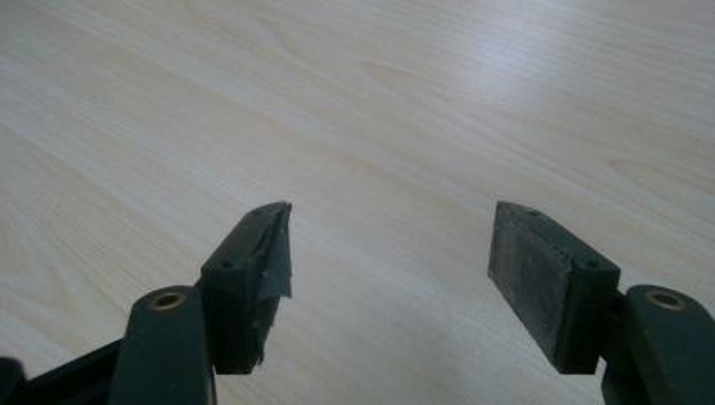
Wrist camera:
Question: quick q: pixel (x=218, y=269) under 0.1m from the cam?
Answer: yes

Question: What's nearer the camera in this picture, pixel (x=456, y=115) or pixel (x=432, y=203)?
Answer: pixel (x=432, y=203)

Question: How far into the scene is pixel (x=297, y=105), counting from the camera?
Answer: approx. 0.215m

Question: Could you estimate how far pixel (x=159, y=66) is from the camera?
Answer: approx. 0.234m

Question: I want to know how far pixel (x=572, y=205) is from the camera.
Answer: approx. 0.180m

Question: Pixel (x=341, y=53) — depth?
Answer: approx. 0.237m

